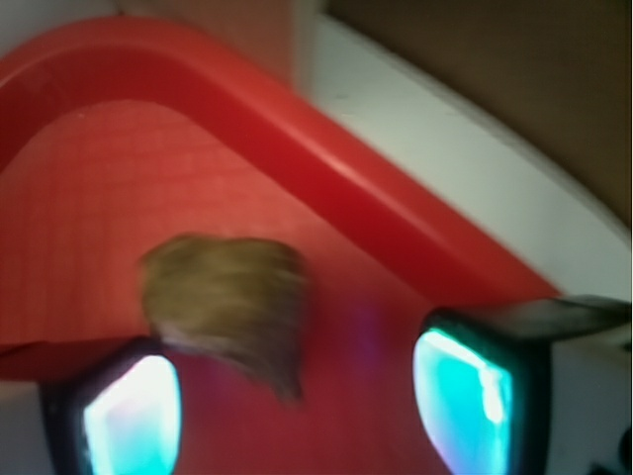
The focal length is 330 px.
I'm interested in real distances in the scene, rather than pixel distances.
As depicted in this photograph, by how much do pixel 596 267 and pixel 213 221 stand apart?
0.112 meters

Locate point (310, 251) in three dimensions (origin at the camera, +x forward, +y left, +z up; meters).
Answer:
(0.084, -0.002, -0.002)

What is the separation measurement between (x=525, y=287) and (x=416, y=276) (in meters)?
0.023

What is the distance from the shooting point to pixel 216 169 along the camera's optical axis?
0.089 m

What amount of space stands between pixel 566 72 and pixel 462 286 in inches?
2.36

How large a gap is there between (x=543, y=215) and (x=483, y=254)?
0.134ft

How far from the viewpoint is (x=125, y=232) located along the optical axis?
0.085 meters

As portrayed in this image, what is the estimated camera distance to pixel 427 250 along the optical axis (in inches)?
2.85

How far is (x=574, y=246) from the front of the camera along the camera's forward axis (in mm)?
90

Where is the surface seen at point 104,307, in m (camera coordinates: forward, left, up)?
(0.080, 0.050, -0.016)

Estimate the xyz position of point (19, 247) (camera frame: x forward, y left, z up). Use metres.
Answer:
(0.083, 0.077, -0.002)

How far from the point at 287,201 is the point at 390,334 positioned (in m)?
0.043

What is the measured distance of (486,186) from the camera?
0.305 feet

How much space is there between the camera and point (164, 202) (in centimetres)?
8.7

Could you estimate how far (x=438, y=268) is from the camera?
73 millimetres

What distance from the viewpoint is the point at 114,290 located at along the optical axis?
0.081 metres

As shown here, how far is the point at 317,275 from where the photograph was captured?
83 mm

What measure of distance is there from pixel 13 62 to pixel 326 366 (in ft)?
0.386
